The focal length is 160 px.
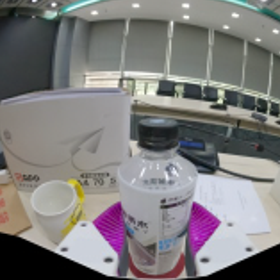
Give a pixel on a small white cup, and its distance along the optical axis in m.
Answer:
(54,209), 0.226 m

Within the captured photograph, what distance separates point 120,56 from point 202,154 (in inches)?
192.63

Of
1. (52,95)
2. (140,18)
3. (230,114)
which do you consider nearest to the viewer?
(52,95)

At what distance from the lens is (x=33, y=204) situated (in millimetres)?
177

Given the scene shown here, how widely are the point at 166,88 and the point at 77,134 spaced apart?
4.450m

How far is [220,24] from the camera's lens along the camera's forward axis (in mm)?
3116

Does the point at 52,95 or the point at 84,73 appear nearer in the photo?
the point at 52,95

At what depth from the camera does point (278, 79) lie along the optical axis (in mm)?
3959

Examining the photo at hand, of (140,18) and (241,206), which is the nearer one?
(241,206)

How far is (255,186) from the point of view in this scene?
35.2 centimetres

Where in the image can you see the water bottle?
[157,200]

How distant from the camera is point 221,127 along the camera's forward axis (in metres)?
1.704

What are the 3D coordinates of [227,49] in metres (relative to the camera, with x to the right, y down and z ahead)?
(2.853, -3.121, 3.978)

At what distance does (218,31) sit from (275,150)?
180.51 inches

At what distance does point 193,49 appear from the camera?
416.8 cm

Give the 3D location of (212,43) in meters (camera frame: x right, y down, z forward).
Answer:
(2.310, -3.214, 3.991)

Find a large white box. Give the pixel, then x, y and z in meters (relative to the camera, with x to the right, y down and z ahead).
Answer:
[65,134], at (-0.139, -0.010, 0.264)

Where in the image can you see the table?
(261, 189)

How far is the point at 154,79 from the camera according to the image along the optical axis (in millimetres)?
4648

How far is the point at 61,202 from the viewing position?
23.6 cm

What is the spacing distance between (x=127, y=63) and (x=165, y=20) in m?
1.911
